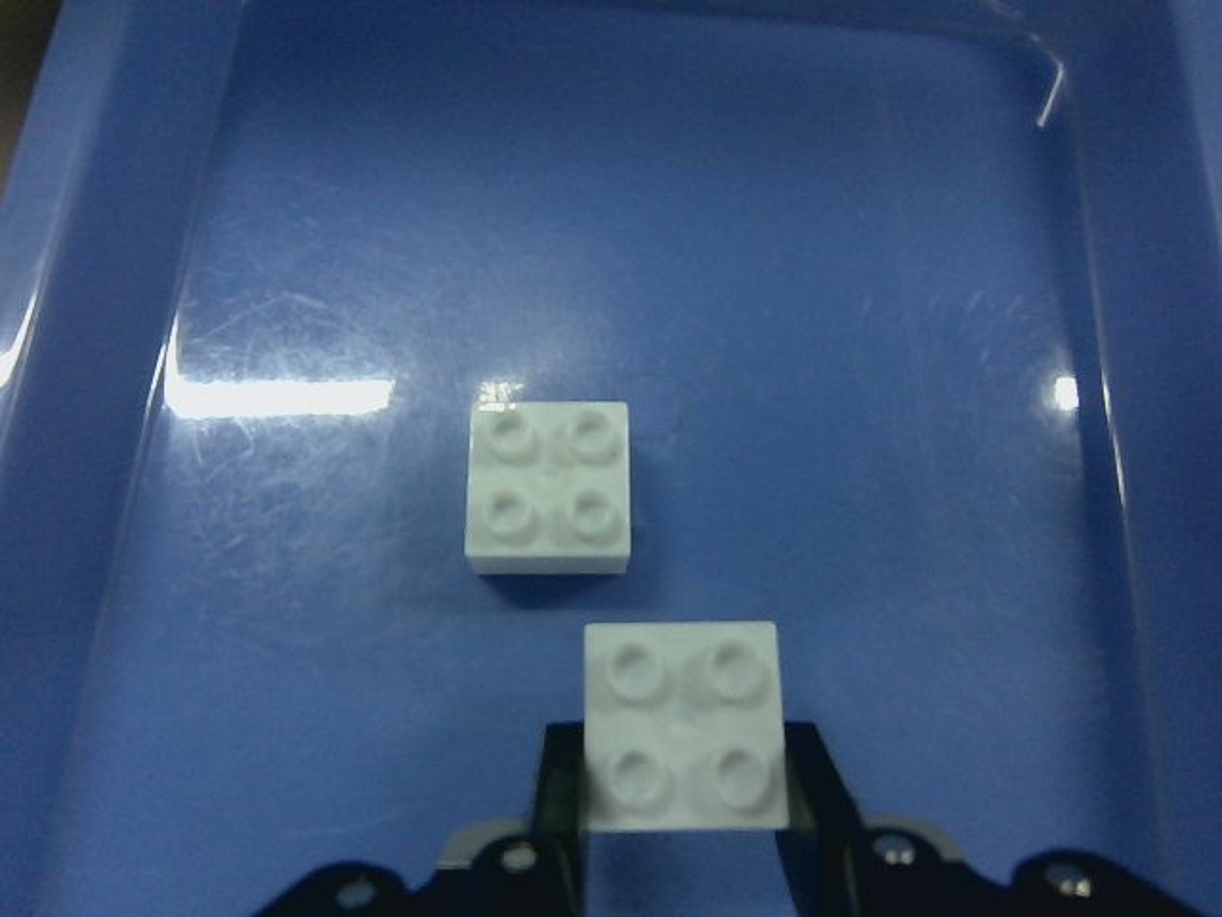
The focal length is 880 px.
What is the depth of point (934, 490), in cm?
19.8
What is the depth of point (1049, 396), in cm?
20.6
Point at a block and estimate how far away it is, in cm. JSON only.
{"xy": [684, 726], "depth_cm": 14.3}
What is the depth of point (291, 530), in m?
0.188
